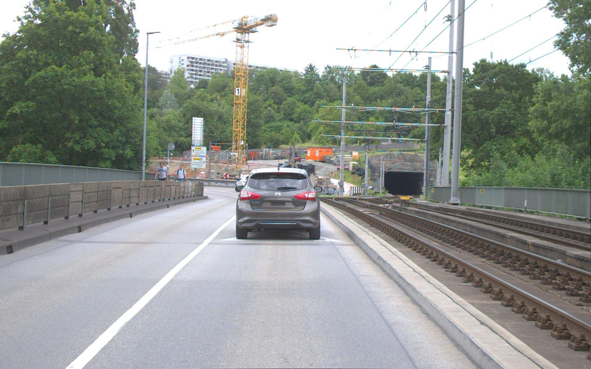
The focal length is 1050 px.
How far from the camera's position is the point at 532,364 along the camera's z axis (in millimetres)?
7567

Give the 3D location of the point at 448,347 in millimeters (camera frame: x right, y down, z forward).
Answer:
(1323, 1413, 8993)

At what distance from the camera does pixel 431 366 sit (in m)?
8.09

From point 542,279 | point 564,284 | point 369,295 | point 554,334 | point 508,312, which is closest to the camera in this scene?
point 554,334

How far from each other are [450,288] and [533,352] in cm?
417

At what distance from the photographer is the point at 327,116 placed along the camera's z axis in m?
66.1

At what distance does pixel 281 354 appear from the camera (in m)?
8.52

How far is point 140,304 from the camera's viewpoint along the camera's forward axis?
11.4m

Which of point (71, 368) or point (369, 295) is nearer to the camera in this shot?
point (71, 368)

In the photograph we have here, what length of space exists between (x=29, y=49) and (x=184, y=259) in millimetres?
40237

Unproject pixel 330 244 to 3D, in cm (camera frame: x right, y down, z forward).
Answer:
(72, 122, 2028)

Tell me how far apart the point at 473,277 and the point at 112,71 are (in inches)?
1775

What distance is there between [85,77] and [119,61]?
487cm

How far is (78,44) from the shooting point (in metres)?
59.6

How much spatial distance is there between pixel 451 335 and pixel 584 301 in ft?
12.2

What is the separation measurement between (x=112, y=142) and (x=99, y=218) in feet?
96.0

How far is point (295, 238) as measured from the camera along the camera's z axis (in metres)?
22.0

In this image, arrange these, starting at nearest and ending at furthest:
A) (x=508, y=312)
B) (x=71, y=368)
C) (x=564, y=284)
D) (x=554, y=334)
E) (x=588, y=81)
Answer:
(x=71, y=368), (x=554, y=334), (x=508, y=312), (x=564, y=284), (x=588, y=81)

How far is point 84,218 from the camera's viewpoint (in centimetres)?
2434

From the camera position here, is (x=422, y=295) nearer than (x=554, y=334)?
No

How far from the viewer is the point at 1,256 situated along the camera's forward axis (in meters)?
16.4

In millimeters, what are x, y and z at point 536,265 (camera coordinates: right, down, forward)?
(4058, 1399, 17587)

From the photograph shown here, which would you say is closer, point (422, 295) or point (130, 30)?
point (422, 295)
